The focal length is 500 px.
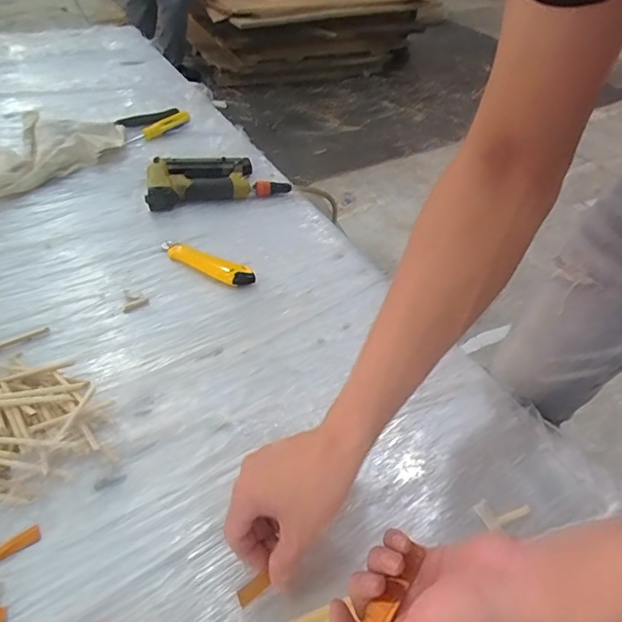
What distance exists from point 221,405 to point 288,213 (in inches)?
15.83

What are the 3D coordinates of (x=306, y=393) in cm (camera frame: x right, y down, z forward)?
(-0.7, 9.6, 59.2)

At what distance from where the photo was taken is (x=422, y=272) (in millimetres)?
385

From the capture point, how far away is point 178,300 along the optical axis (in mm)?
670

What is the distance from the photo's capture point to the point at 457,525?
508mm

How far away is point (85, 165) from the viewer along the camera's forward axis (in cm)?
85.2

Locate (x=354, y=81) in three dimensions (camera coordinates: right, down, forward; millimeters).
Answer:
(236, -1243, 2653)

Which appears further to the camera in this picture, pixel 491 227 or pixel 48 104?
pixel 48 104

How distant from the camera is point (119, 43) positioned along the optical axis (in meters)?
1.313

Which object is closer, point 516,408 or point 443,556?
point 443,556

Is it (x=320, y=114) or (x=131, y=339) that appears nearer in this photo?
(x=131, y=339)

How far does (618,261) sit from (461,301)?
0.824 feet

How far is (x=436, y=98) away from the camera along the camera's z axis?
2677 mm

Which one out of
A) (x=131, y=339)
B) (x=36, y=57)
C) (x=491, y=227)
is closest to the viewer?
(x=491, y=227)

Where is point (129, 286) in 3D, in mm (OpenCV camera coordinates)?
(-251, -35, 673)

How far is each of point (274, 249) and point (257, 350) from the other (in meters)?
0.210

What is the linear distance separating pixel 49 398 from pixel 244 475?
0.252 meters

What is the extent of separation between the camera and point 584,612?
299 mm

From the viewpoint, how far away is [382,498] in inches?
20.28

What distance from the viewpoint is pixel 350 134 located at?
2.295 meters

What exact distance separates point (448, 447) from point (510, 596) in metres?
0.258

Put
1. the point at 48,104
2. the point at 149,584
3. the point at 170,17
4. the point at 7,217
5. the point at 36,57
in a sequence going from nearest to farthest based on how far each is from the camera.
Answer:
the point at 149,584 < the point at 7,217 < the point at 48,104 < the point at 36,57 < the point at 170,17
